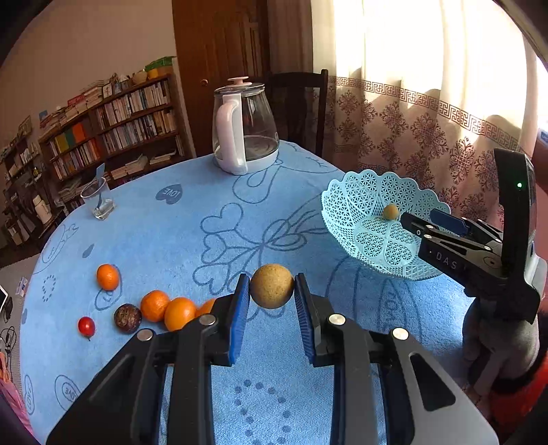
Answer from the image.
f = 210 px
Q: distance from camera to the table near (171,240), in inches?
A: 12.1 inches.
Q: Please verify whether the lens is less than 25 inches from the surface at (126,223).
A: Yes.
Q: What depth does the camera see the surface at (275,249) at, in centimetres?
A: 28.6 centimetres.
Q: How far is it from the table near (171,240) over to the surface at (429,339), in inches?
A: 15.0 inches.
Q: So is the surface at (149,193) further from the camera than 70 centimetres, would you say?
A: No.
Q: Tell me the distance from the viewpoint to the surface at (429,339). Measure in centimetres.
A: 16.0 centimetres.
